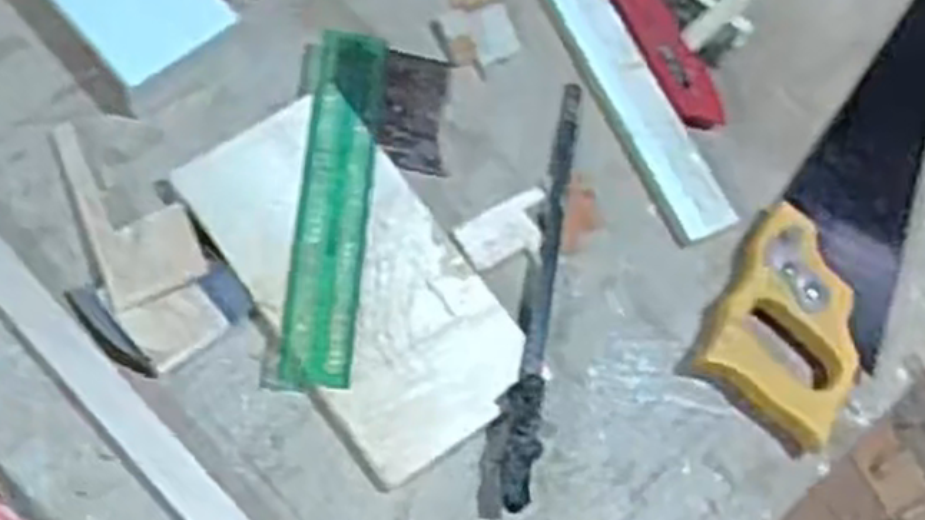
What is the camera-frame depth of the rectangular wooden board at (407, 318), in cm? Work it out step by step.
Edge pixels: (251, 127), (467, 440)
True size across the view ≈ 24.5 cm
Size in pixels = √((467 − 251)² + (440 − 127)²) = 380 px
Focal length ≈ 1110 px
Distance from the camera = focal length × true size ÷ size in pixels = 1110 × 24.5 ÷ 380 = 71.6 cm
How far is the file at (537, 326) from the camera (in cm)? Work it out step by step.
Edge pixels: (571, 85), (513, 514)
True size across the view ≈ 28.3 cm
Size in pixels = √((571 − 513)² + (514 − 85)²) = 433 px
Distance from the camera = focal length × true size ÷ size in pixels = 1110 × 28.3 ÷ 433 = 72.5 cm
